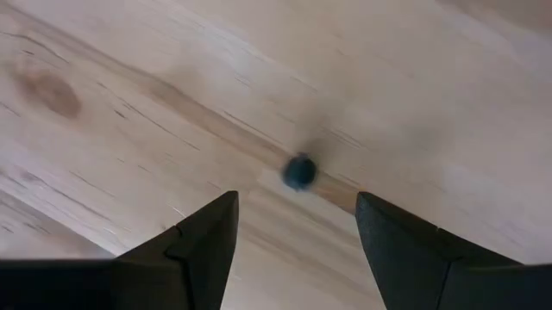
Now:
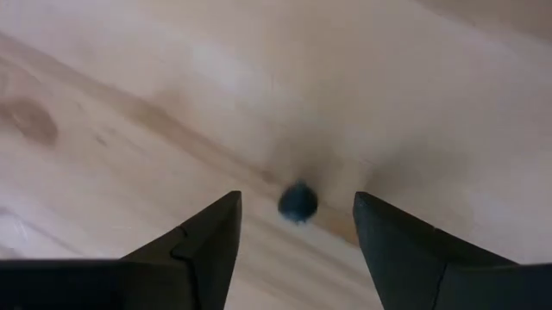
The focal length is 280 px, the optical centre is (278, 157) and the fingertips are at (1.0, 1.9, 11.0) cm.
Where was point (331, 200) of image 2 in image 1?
[331, 171]
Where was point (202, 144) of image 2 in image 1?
[213, 119]
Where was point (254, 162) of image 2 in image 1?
[260, 136]
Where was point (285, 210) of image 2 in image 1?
[287, 179]
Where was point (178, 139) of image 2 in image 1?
[191, 114]
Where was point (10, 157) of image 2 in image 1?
[37, 128]
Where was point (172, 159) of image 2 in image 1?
[185, 133]
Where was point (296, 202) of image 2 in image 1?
[297, 173]
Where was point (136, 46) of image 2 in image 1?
[151, 25]
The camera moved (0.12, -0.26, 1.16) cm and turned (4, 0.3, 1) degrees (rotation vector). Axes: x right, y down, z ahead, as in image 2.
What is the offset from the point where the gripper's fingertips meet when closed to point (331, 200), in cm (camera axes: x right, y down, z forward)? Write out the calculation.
Same point in image 1: (331, 171)
Lens distortion: small
Without the rotation = (331, 171) rotated by (-4, -0.3, -1) degrees = (330, 190)
Shift in y = 190 - 200 = -10 px
Pixels from centre = 190 - 157 = 33 px
Depth = (focal length * move down - pixels from centre * move ahead) / shift = (280 * (-0.26) - 33 * 1.16) / (-10) = (-72.8 - 38.28) / (-10) = -111.08 / (-10) = 11.1 cm
Right of the camera = (x - centre x) * depth / focal length = (331 - 278) * 11.1 / 280 = 2.1 cm
Down from the camera = (y - centre y) * depth / focal length = (200 - 157) * 11.1 / 280 = 1.7 cm
From the fingertips = (right, down, depth) - fingertips = (2.1, 1.7, 11.1) - (1.0, 1.9, 11.0) = (1.1, -0.2, 0.1) cm
Between the fingers? yes
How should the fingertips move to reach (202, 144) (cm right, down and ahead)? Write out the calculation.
Same point in image 1: (213, 119)
Lens distortion: small
Without the rotation = (213, 119) rotated by (-4, -0.3, -1) degrees = (211, 140)
Shift in x = 211 - 202 = 9 px, too small to triangulate
Depth by eye ≈ 11.7 cm
Right of the camera = (x - centre x) * depth / focal length = (202 - 278) * 11.7 / 280 = -3.2 cm
Down from the camera = (y - centre y) * depth / focal length = (144 - 157) * 11.7 / 280 = -0.5 cm
From the fingertips = (right, down, depth) - fingertips = (-3.2, -0.5, 11.7) - (1.0, 1.9, 11.0) = (-4.2, -2.4, 0.7) cm
Between the fingers? no
